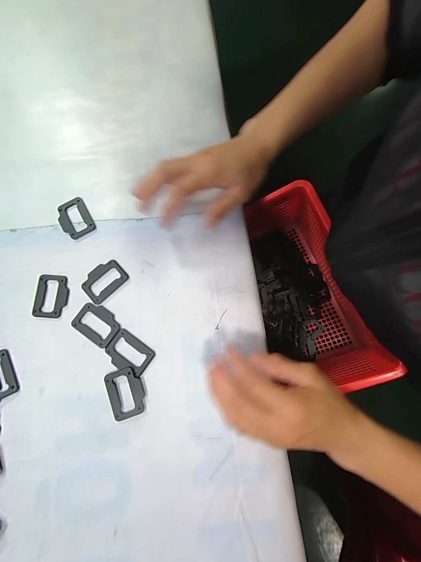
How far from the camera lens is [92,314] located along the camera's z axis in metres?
0.277

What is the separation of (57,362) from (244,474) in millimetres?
240

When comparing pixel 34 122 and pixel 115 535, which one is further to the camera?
pixel 34 122

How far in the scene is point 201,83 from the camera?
33.7 cm

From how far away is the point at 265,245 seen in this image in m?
0.440

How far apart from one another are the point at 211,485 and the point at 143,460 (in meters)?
0.077

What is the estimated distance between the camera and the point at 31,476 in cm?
25.0

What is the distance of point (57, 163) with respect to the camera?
32.1cm

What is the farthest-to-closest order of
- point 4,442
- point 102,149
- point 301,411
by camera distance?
point 102,149
point 4,442
point 301,411

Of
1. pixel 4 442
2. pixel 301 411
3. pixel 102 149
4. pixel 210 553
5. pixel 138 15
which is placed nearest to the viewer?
pixel 301 411

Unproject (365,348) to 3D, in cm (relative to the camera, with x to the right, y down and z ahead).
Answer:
(24.3, 10.6, 36.4)

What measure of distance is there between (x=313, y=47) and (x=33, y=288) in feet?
5.951

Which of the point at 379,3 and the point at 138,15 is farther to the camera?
the point at 138,15

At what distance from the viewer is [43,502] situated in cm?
24.6

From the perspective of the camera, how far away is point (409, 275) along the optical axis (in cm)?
18.4

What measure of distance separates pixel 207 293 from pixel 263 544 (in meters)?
0.261

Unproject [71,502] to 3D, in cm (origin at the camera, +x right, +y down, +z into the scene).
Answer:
(-14.6, 23.3, 24.5)

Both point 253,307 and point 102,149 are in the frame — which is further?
point 102,149

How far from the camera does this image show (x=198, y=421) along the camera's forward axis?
0.842 feet

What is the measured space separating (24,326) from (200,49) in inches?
18.03

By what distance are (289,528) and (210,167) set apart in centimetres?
37.2

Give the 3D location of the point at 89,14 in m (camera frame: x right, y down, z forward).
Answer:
(-0.186, -0.410, 0.359)

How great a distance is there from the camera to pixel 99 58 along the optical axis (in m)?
0.343
